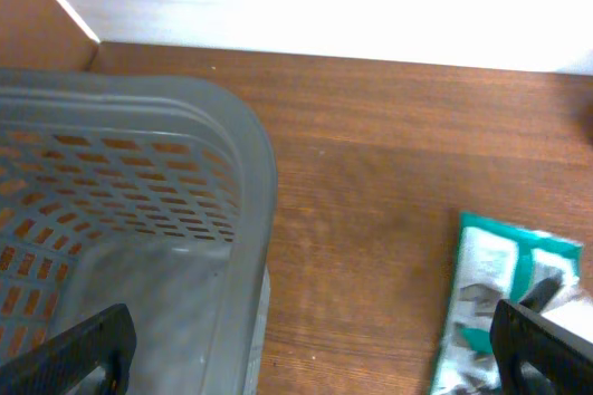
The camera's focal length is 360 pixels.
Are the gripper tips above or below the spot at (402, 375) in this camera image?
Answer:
Above.
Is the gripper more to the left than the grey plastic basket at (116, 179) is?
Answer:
No.
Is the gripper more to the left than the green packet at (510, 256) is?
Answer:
Yes.
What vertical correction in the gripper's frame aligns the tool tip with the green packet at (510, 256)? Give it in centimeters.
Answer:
Down: 17 cm.
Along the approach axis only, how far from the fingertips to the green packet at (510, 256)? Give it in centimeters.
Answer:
Roughly 27 cm.
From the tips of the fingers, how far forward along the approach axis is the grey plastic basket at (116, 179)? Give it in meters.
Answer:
Roughly 0.20 m.
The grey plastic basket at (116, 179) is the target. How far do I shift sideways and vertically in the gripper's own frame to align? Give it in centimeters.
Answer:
Left: 16 cm, down: 4 cm.
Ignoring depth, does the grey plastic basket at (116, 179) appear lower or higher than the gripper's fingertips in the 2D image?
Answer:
Higher.
